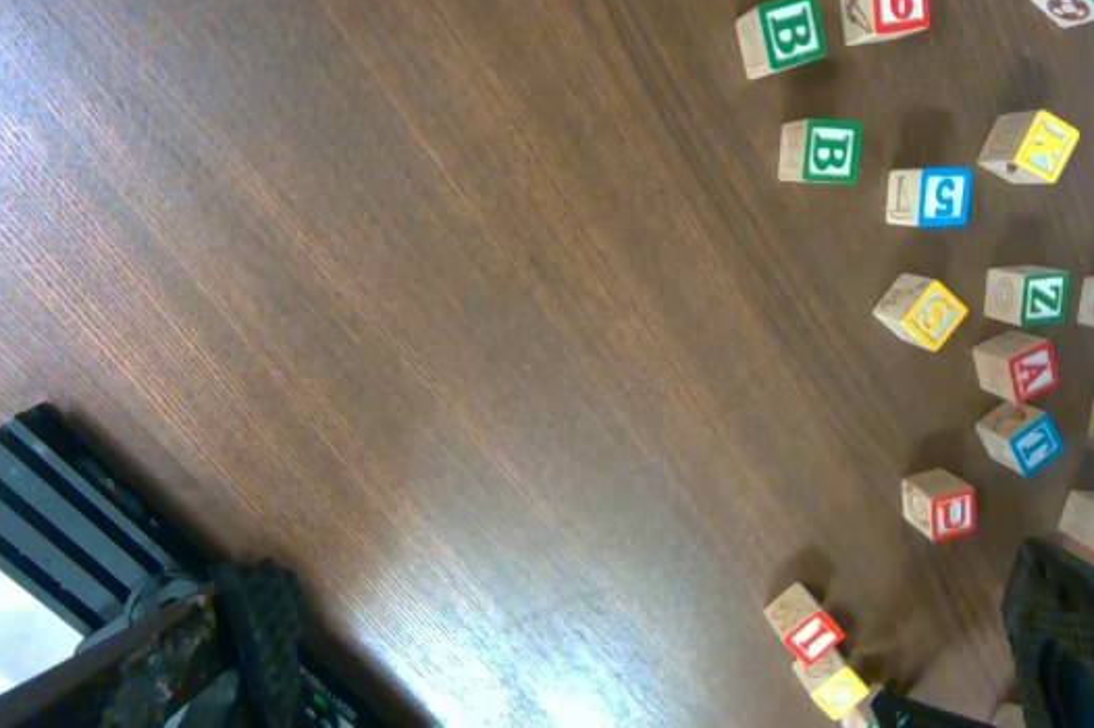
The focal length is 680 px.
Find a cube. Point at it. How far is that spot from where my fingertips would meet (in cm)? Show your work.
Where the fingertips would meet: pixel (625, 595), depth ≈ 9.5 cm
Cube: pixel (1034, 138), depth ≈ 36.0 cm
Ahead = object depth - fingertip depth = 36.0 - 9.5 = 26.5 cm
Right of the fingertips ≈ 21.7 cm
Down from the fingertips ≈ -15.1 cm
Distance = √(ahead² + right² + down²) = √(26.5² + 21.7² + (-15.1)²) = 37.4 cm
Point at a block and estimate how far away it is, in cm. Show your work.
Pixel: (918, 310)
Edge pixels: (893, 287), (948, 334)
Span in the image = √((948 - 893)² + (334 - 287)²) = 72 px
Physical span ≈ 4.0 cm
Depth = focal length · physical span / span in the image = 680 · 4.0 / 72 = 37.8 cm
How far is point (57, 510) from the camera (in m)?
0.315
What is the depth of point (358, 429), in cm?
35.4
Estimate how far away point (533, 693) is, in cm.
41.4
